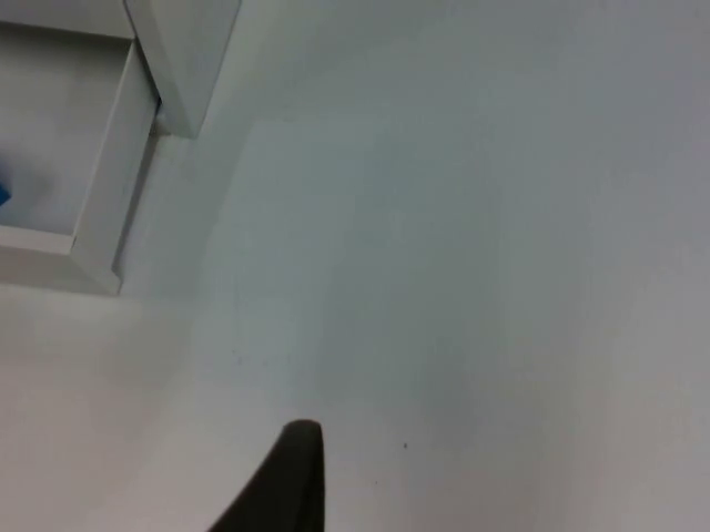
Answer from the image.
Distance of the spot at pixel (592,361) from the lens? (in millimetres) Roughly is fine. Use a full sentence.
The camera is separated from the spot at pixel (592,361) by 419 mm.
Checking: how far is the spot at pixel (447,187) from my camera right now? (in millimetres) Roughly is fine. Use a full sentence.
The camera sees the spot at pixel (447,187) at a depth of 474 mm.
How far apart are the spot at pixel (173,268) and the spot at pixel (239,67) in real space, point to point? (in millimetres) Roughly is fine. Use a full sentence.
The distance of the spot at pixel (173,268) from the spot at pixel (239,67) is about 177 mm.
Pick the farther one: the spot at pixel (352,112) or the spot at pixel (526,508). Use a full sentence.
Given the spot at pixel (352,112) and the spot at pixel (526,508), the farther one from the lens is the spot at pixel (352,112).
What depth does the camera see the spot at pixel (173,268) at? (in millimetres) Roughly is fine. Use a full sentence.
Looking through the camera, the spot at pixel (173,268) is about 443 mm away.
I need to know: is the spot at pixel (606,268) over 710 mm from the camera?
No
